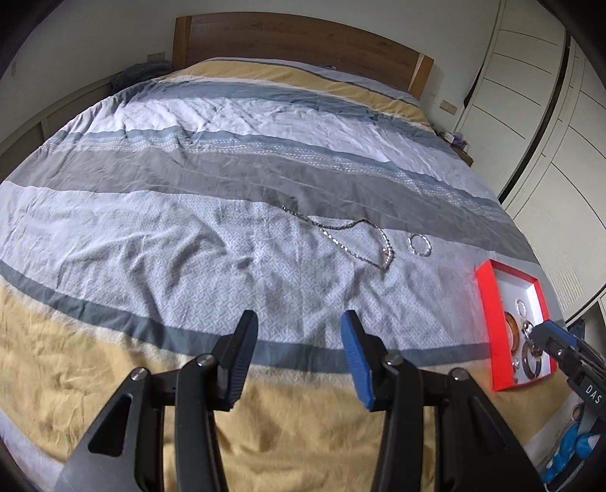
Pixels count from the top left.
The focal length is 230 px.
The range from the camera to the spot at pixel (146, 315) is 17.7 centimeters.
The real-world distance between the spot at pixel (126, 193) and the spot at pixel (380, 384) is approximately 37.7 centimeters.
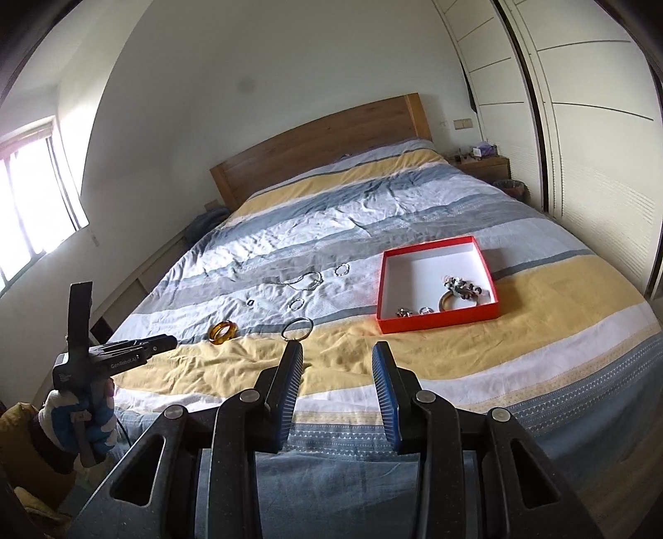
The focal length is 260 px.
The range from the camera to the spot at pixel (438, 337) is 36.7 centimeters.
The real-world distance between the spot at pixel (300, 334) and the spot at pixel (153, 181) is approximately 220.9 centimeters.
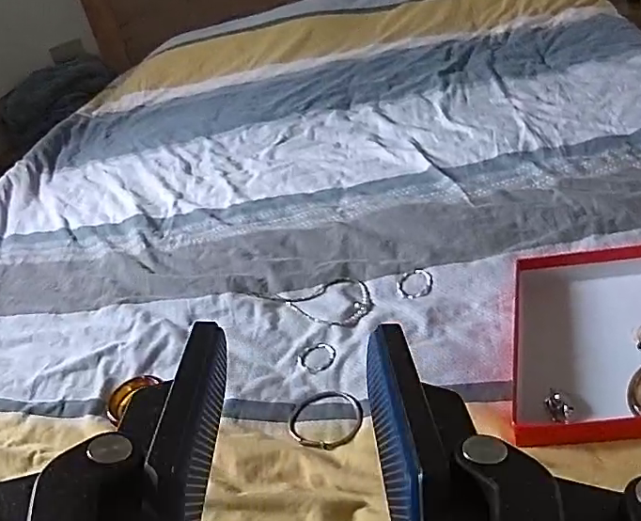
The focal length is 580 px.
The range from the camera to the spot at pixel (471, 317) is 59.6 centimeters.
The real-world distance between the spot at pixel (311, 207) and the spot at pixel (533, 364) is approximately 45.7 centimeters.
